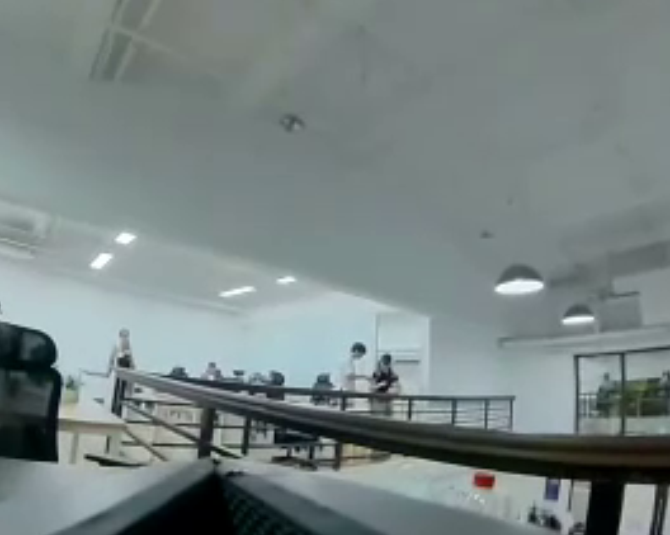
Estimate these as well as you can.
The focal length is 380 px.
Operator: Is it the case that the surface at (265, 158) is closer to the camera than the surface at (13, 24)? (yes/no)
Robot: no
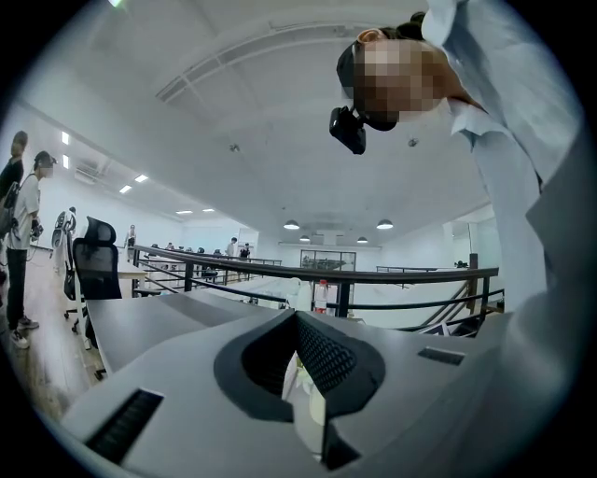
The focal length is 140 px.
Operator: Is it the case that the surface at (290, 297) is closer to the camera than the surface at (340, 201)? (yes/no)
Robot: yes
